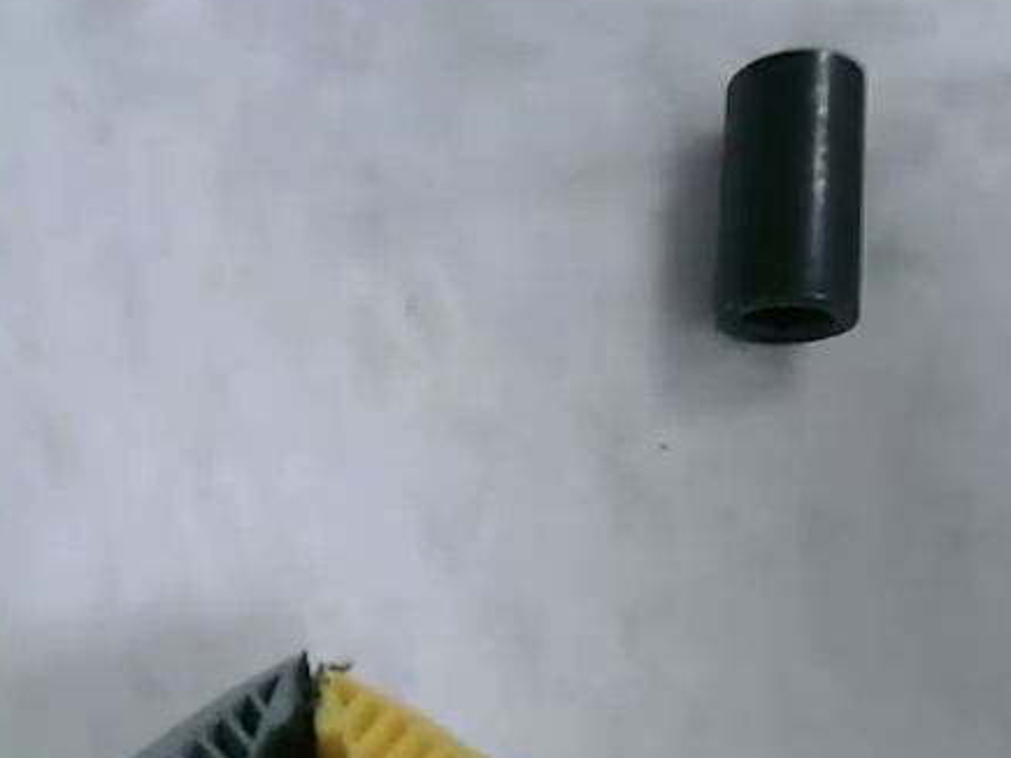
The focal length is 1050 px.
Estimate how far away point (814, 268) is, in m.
0.130
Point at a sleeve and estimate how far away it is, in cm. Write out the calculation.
Position in the image: (791, 196)
Edges: (786, 343), (792, 50)
Apparent size = sqrt((792 - 786)^2 + (343 - 50)^2) = 293 px
Physical size ≈ 3.7 cm
Depth = focal length * physical size / apparent size = 1050 * 3.7 / 293 = 13.3 cm
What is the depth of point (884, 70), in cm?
14.9
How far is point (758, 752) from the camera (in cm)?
13.8
